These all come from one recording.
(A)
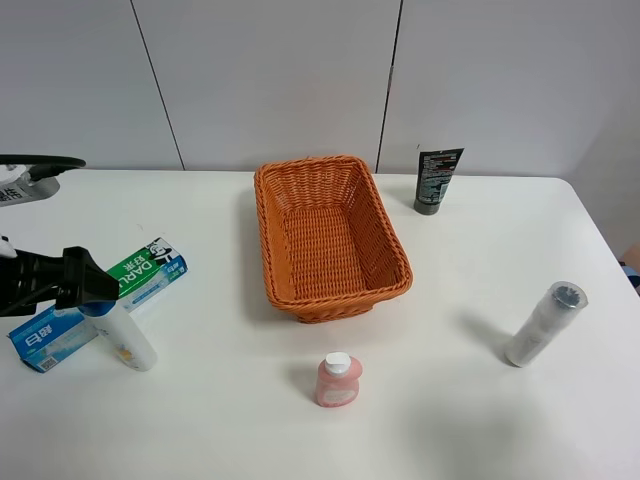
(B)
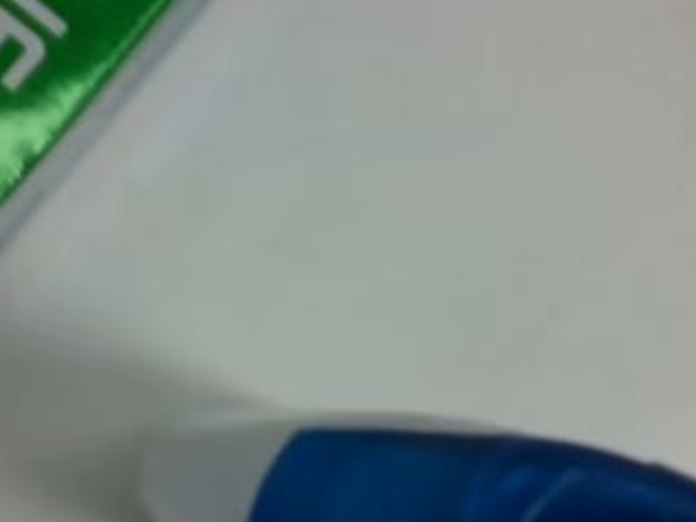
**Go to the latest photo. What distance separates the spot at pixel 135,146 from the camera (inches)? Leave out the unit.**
10.6

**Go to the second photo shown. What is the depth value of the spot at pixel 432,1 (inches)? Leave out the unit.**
11.4

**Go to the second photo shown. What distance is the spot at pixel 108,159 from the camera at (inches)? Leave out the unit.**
10.6

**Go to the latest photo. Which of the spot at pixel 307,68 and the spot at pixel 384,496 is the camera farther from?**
spot at pixel 307,68

